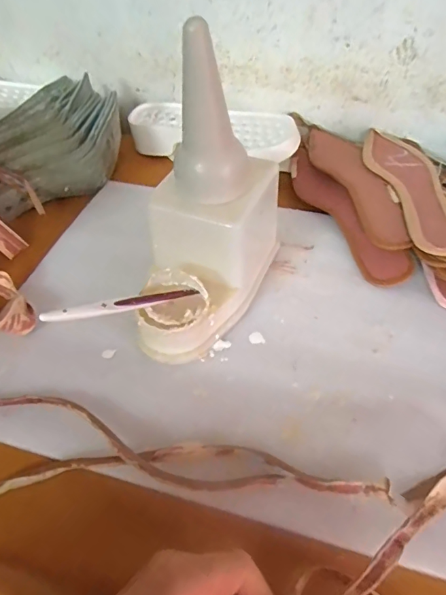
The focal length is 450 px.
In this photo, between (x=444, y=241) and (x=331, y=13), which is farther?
(x=331, y=13)

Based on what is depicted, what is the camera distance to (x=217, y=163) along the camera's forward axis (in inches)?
15.42

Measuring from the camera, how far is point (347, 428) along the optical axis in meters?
0.37

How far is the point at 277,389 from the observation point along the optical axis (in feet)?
1.32

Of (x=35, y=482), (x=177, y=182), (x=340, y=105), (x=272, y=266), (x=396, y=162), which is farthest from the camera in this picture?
(x=340, y=105)

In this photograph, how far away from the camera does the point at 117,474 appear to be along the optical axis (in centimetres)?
34.9

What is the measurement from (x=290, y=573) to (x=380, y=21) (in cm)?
58.7

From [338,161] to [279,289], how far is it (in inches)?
8.48

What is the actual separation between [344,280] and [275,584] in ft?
0.98

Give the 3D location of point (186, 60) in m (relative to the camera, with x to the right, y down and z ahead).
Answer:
(-0.027, -0.178, 0.336)

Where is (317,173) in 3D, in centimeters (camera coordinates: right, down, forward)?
(12.4, -16.3, 58.5)

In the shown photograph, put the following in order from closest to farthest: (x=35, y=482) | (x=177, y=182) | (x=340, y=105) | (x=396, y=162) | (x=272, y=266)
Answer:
1. (x=35, y=482)
2. (x=177, y=182)
3. (x=272, y=266)
4. (x=396, y=162)
5. (x=340, y=105)

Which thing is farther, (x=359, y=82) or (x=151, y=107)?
(x=151, y=107)

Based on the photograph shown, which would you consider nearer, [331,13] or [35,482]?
[35,482]

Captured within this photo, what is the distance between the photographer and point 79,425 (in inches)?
14.59

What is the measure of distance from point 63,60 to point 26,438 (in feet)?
1.88

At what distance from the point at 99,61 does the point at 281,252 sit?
418mm

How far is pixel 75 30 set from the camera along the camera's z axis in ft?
2.12

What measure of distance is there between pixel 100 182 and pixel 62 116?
0.10m

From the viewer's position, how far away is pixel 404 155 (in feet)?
1.86

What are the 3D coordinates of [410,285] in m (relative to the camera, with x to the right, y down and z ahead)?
(0.198, -0.013, 0.469)

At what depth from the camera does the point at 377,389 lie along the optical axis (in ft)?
1.30

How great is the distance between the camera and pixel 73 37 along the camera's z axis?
65.4cm
